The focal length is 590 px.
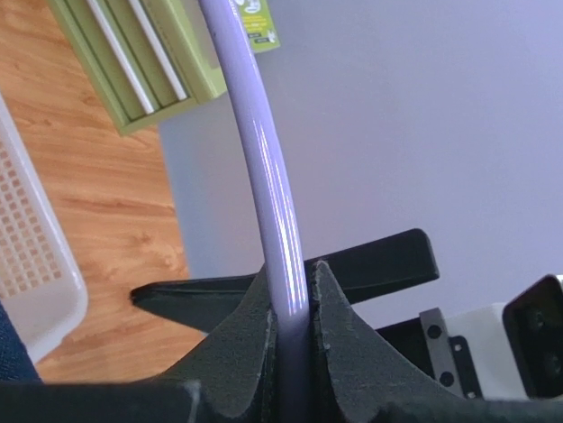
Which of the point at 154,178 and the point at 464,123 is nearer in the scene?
the point at 464,123

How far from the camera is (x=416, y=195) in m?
0.901

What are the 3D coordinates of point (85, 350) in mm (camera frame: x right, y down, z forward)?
(-249, 176, 755)

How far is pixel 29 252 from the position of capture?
0.625m

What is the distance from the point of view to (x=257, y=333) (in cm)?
9.5

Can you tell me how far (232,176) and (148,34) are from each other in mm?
274

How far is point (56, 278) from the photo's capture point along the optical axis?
0.628 meters

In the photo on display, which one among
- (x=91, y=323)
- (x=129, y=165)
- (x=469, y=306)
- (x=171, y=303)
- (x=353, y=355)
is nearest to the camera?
(x=353, y=355)

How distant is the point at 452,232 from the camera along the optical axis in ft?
2.881

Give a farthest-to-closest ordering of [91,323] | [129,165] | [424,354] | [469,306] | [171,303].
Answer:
1. [129,165]
2. [469,306]
3. [91,323]
4. [424,354]
5. [171,303]

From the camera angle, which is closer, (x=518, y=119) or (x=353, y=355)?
(x=353, y=355)

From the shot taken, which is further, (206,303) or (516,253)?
(516,253)

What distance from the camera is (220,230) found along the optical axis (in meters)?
1.018

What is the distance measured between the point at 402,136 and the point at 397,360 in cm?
86.0

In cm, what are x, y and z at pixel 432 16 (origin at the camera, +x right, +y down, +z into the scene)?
(23.8, -30.6, 89.8)

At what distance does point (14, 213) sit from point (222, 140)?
45.6cm

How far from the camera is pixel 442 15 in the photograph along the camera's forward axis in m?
0.892

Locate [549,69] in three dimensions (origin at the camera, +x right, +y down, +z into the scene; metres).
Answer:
(0.389, -0.205, 0.827)

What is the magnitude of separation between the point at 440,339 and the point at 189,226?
2.690 ft

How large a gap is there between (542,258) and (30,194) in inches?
26.57

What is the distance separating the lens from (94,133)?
892 mm

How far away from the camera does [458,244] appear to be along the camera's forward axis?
0.874 metres

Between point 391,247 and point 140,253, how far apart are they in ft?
2.344
